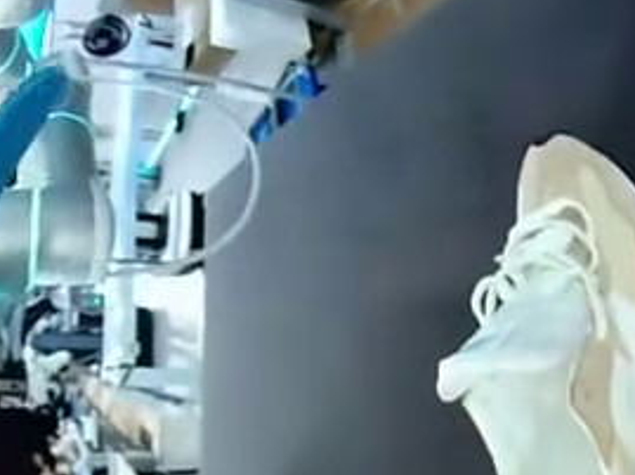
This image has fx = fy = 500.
Query: Point (178, 209) is how far from the camera (meters)? Number only.
Result: 3.27
Query: How far into the scene is point (197, 46), counting from the camera (meters)? Number only.
Result: 2.04
Query: Nearer to camera: point (204, 176), or point (140, 417)?
Result: point (140, 417)
